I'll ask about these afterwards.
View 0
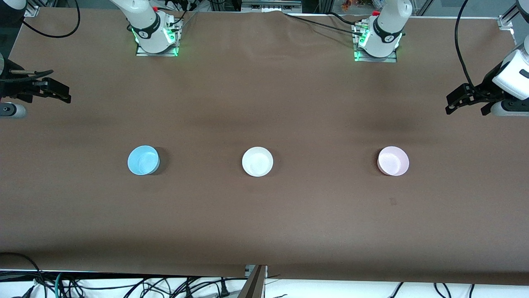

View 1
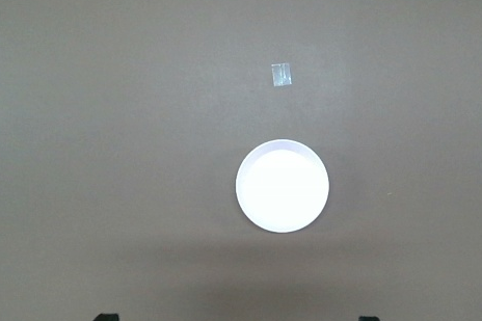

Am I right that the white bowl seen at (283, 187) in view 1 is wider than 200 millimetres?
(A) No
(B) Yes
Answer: (A)
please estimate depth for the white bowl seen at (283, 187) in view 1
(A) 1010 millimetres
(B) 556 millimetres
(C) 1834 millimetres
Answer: (B)
